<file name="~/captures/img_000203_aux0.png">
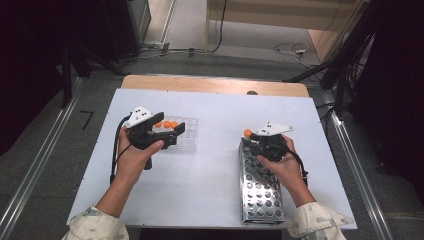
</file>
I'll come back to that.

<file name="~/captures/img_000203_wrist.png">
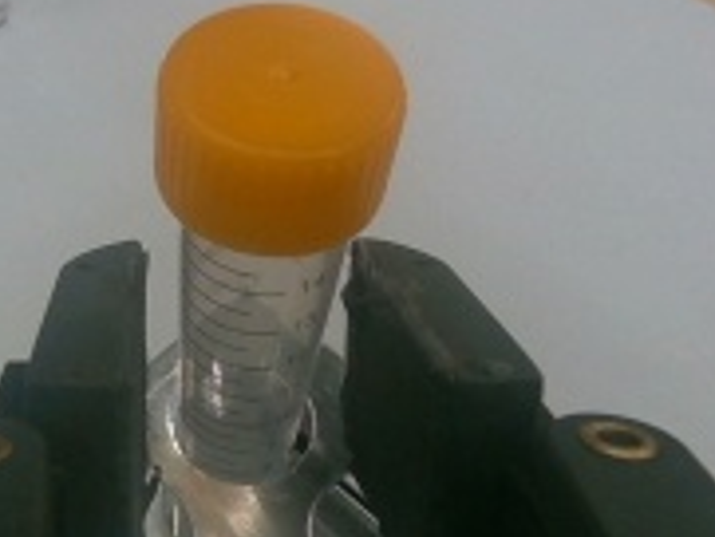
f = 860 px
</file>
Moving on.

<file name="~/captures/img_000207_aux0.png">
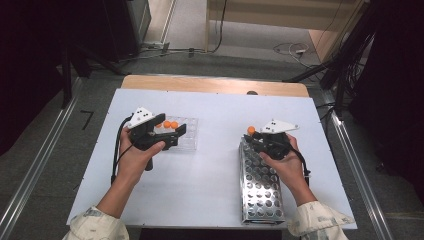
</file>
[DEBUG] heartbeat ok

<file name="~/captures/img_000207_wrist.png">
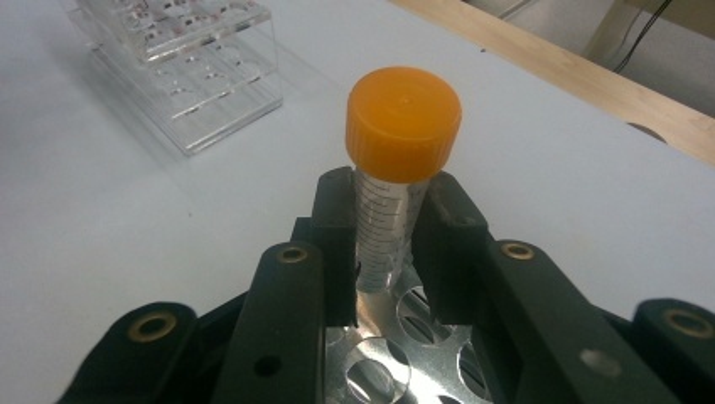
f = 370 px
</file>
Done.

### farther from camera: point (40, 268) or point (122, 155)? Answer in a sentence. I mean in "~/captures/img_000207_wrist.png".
Point (122, 155) is further.

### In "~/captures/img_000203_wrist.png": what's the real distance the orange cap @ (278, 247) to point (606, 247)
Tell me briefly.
Roughly 0.194m in a straight line.

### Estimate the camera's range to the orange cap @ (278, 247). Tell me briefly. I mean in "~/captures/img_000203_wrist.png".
About 0.071m.

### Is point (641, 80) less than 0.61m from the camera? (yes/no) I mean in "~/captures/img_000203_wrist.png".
Yes.

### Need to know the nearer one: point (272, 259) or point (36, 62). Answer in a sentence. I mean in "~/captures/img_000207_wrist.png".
Pretty sure it's point (272, 259).

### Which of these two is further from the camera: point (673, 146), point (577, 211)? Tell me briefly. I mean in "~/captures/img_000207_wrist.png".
Point (673, 146), I'd say.

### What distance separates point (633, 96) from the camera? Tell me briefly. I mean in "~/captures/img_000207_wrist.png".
About 0.346m.

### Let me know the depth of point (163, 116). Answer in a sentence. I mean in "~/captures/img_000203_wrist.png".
It's about 0.071m away.

